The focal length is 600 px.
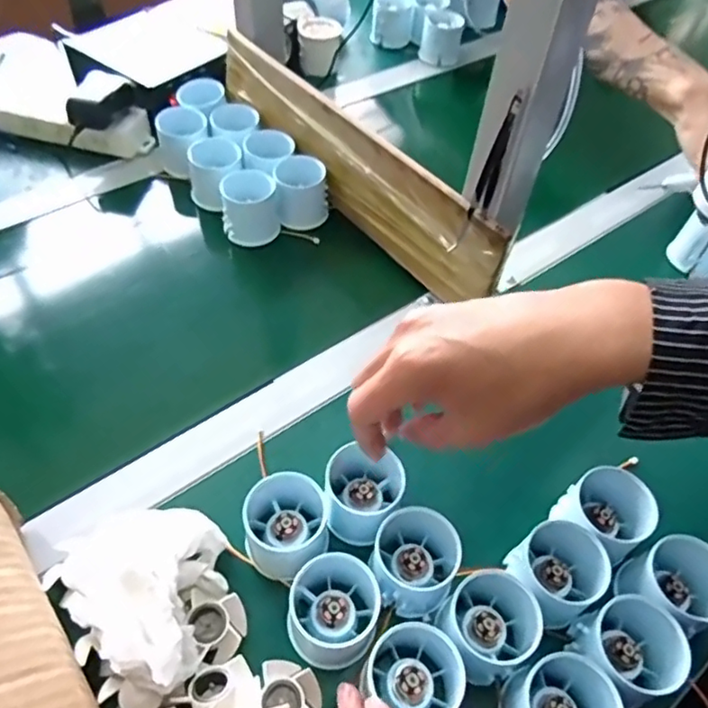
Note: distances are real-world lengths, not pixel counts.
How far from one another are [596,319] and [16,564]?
0.333 meters

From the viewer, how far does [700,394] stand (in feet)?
0.933

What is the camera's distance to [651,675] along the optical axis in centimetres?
35.9

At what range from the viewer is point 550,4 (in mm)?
354

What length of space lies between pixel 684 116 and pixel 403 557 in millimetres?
509

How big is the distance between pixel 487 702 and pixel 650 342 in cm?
23.1

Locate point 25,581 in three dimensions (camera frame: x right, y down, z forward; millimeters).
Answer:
(-177, 123, 321)

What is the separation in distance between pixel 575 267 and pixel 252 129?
42.3 cm

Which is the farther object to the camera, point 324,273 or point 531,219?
point 531,219

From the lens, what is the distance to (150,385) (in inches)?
34.18

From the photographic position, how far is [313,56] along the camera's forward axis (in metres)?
0.796

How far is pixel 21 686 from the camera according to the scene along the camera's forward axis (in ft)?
0.900

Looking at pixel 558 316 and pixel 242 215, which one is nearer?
pixel 558 316

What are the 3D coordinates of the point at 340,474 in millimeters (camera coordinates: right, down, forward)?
(-10, 86, 426)

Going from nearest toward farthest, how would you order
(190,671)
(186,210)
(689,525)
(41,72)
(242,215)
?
(190,671) < (689,525) < (242,215) < (186,210) < (41,72)

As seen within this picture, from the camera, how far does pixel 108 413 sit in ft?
2.838

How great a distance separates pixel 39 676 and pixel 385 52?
34.32 inches

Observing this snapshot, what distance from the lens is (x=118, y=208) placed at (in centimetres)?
70.1

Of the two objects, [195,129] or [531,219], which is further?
[531,219]

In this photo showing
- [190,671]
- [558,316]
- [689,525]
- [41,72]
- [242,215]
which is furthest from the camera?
[41,72]

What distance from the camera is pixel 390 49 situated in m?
0.881

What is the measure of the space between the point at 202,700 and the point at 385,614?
12.0 centimetres

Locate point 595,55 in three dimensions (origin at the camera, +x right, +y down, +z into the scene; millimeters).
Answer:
(259, -320, 639)
